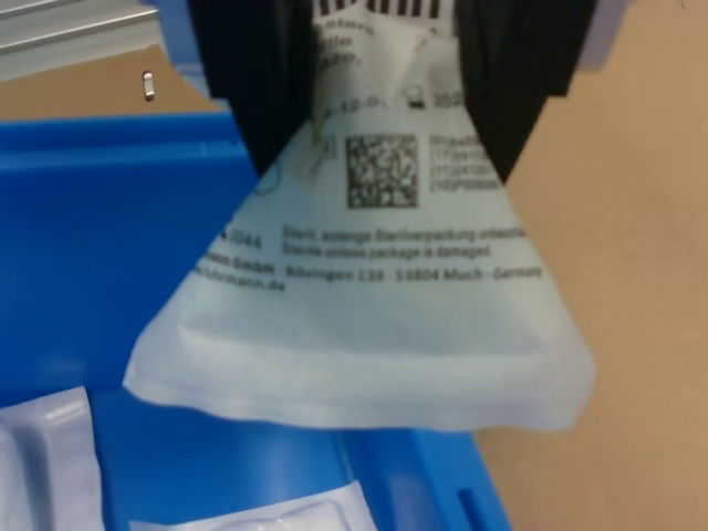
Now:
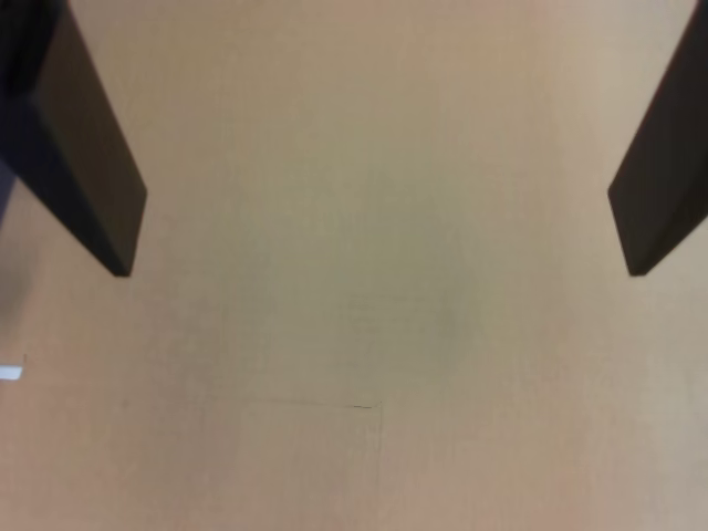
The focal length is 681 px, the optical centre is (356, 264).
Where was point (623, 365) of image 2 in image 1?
out of view
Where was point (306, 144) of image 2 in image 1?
out of view
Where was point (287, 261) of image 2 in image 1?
out of view
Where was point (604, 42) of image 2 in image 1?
out of view
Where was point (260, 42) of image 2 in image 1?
[623, 161]
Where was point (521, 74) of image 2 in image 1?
out of view
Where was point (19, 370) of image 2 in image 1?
out of view
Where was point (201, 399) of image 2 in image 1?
out of view
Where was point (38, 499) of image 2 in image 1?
out of view
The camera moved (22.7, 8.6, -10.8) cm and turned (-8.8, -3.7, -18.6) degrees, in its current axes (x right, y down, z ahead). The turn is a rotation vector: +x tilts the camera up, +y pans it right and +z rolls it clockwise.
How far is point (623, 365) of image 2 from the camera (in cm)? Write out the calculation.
In image 1: out of view, so can't triangulate
Estimated depth ≈ 34.0 cm
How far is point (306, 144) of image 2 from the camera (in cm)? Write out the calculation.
In image 1: out of view, so can't triangulate
Estimated depth ≈ 39.2 cm
